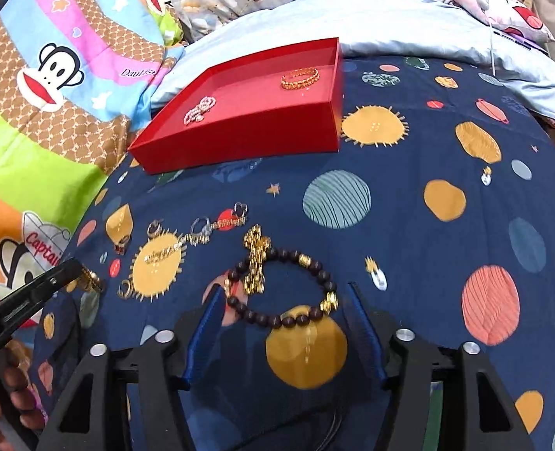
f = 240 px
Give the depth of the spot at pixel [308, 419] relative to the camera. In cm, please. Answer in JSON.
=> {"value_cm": 9.5}
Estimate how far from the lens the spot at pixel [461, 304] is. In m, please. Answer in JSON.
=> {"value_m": 0.101}
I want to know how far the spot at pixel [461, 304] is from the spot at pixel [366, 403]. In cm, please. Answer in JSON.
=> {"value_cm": 7.5}
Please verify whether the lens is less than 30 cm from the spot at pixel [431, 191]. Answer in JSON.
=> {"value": true}
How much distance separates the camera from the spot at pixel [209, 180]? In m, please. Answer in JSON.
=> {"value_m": 0.221}
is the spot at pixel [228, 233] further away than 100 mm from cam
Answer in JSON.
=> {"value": true}
